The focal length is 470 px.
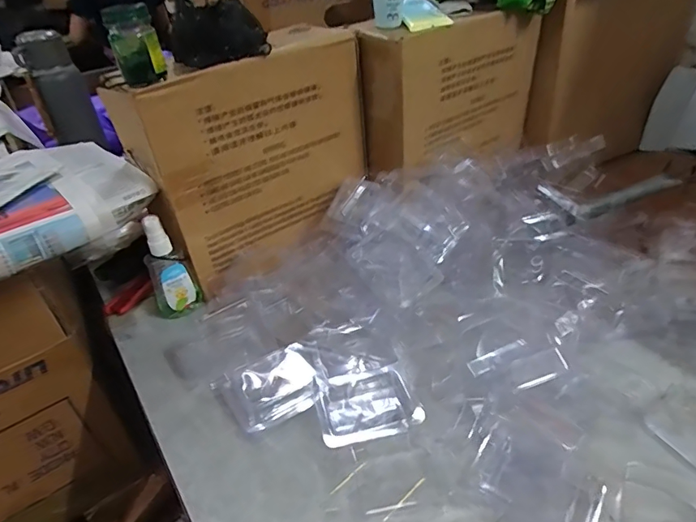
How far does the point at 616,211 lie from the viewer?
0.624 m

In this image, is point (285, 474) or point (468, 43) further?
point (468, 43)

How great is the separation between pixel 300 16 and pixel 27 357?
615 millimetres

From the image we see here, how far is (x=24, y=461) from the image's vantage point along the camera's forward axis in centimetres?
63.4

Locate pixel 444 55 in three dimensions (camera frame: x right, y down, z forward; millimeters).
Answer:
(122, -259, 593)

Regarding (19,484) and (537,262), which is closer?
(537,262)

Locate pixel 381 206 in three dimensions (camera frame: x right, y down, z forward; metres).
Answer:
(0.042, -0.069, 0.587)

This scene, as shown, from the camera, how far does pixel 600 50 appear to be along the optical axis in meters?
0.714

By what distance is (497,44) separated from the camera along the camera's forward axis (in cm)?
64.8

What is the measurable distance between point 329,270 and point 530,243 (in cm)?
23.9

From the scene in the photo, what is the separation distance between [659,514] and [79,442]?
27.56 inches

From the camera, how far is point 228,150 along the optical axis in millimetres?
540

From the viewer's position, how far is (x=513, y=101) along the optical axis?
2.351ft

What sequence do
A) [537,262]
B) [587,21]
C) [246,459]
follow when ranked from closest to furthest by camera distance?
[246,459] < [537,262] < [587,21]

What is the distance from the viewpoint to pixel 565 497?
0.377 metres

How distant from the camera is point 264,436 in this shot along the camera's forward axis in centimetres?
43.9

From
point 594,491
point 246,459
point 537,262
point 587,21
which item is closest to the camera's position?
point 594,491

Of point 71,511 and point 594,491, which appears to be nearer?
point 594,491

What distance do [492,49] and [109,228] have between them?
1.773 ft

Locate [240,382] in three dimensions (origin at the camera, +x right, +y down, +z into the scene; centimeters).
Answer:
(-11.2, 12.8, 49.0)

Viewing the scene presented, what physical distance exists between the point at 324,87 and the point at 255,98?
96 mm

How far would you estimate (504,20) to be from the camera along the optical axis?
2.099 feet

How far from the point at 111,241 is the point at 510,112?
629 millimetres
